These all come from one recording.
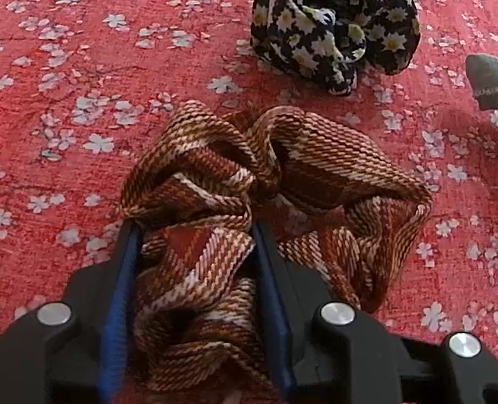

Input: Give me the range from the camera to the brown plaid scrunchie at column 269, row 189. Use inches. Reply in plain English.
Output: 5.1 inches or so.
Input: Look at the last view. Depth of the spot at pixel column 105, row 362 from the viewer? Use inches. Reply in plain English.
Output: Depth: 2.9 inches.
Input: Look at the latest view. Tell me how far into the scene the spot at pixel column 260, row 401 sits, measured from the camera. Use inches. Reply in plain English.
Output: Maybe 4.6 inches.
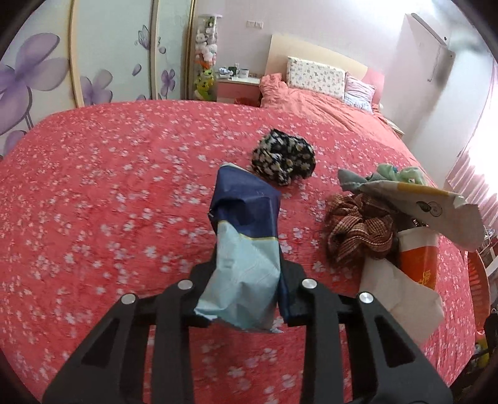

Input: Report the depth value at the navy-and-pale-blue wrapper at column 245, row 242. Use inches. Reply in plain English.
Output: The depth is 4.1 inches.
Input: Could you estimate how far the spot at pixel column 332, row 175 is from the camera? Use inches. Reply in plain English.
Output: Roughly 10.3 inches from the viewpoint.
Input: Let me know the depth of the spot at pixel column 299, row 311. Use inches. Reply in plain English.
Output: Looks like 2.7 inches.
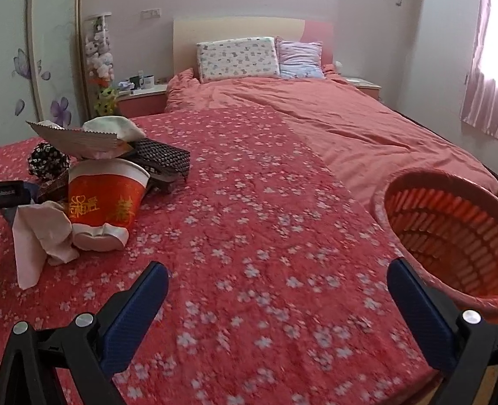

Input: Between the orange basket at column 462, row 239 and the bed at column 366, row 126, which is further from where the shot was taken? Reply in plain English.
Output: The bed.
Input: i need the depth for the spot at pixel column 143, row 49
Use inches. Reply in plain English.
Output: Estimated at 75.9 inches.
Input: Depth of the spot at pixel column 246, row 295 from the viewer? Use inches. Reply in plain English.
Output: Around 7.8 inches.
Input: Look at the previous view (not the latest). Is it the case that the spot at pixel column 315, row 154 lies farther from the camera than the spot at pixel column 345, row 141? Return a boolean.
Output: false
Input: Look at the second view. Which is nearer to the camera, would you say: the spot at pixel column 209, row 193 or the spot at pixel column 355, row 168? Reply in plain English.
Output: The spot at pixel column 209, row 193 is closer to the camera.
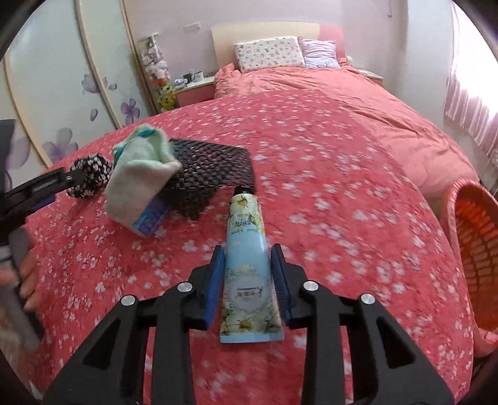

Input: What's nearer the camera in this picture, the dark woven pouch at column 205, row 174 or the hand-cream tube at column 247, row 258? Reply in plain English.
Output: Going with the hand-cream tube.
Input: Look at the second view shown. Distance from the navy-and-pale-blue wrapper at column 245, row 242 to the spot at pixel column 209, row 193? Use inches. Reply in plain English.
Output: My estimate is 4.4 inches.
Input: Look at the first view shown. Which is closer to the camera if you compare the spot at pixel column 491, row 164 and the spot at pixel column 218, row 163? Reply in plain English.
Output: The spot at pixel column 218, row 163, it seems.
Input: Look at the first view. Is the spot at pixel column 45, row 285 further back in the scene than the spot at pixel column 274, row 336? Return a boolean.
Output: true
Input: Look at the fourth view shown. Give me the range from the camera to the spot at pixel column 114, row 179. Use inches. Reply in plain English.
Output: I'd estimate 4.8 inches.
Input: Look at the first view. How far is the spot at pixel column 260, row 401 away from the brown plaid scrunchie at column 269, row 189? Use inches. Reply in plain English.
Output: They're about 2.5 inches apart.
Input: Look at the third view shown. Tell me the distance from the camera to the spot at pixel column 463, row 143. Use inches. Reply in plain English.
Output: It's about 77.1 inches away.
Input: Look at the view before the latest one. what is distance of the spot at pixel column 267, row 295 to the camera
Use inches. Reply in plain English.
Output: Approximately 7.8 inches.
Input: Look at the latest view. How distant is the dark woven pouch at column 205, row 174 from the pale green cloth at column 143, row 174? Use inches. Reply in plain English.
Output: They're about 2.0 inches apart.
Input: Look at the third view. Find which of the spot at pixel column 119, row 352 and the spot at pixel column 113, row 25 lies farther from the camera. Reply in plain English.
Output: Looks like the spot at pixel column 113, row 25.
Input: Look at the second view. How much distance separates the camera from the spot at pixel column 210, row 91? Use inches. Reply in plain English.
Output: About 71.1 inches from the camera.
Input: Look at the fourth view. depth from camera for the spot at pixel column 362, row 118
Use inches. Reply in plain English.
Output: I'd say 30.2 inches.
